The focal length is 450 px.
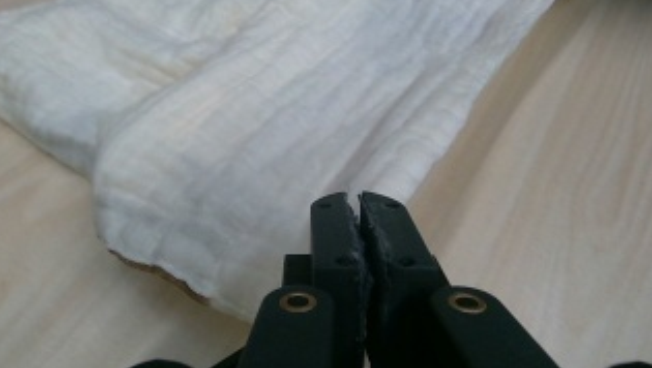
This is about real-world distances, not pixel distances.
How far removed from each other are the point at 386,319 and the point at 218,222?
0.277ft

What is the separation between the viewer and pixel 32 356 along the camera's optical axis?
132mm

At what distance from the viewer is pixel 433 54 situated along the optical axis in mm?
204

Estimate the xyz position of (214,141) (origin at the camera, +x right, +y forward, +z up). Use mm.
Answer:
(-41, 166, 16)

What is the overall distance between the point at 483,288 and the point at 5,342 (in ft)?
0.524

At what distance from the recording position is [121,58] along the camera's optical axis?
0.198 meters

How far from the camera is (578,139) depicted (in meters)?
0.207

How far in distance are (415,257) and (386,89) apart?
12.3 cm

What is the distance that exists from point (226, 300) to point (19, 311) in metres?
0.071

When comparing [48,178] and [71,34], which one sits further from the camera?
[71,34]

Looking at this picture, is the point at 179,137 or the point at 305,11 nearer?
the point at 179,137

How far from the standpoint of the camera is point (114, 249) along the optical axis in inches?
5.36

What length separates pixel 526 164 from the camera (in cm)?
19.6

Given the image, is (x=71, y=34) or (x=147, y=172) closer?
(x=147, y=172)

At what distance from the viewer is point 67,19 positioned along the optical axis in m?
0.200

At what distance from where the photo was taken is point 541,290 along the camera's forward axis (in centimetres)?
16.6

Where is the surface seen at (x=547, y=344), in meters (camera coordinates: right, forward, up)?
(0.077, 0.155, -0.056)

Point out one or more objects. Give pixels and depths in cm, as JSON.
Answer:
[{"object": "cloth", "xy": [290, 87], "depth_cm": 18.5}]
